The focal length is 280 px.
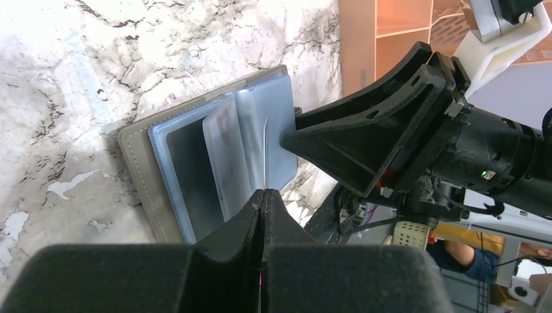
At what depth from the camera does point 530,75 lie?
51.9 centimetres

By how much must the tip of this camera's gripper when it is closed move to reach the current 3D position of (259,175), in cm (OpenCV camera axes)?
(-0.8, -0.7, 7.1)

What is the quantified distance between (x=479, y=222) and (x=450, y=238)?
23.1 cm

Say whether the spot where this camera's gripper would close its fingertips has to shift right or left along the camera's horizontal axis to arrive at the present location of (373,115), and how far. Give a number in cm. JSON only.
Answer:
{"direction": "right", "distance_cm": 7.1}

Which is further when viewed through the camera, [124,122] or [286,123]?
[286,123]

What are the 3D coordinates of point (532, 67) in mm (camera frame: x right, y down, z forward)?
(466, -170, 513)

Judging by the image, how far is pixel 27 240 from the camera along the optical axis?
11.5cm

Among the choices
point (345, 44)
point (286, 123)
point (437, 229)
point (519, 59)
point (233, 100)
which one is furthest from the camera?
point (437, 229)

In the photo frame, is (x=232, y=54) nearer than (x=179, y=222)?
No

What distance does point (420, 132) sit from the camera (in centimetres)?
18.1

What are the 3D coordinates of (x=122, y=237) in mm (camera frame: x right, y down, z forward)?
(-83, 41, 149)

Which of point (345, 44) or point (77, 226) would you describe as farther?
point (345, 44)

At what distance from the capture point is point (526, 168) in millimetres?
183

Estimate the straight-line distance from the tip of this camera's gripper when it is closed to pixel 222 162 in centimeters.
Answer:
3.2

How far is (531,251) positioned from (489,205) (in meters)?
0.49

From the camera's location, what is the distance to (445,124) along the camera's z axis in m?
0.17

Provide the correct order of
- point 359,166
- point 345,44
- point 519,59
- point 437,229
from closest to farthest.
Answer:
point 359,166 → point 345,44 → point 519,59 → point 437,229

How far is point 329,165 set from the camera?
0.23m

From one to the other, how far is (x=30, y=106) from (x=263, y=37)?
0.16m

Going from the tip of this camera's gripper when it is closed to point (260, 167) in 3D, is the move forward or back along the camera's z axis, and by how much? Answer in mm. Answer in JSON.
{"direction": "forward", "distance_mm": 71}

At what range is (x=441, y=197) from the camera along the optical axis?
1.230 ft

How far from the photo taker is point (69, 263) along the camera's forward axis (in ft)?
0.10

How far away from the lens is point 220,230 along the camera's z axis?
0.296 feet

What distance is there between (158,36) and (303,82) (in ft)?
0.52

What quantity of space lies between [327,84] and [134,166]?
24.4 cm

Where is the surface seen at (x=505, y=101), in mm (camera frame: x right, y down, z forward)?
(454, -118, 559)

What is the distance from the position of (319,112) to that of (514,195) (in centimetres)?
15.3
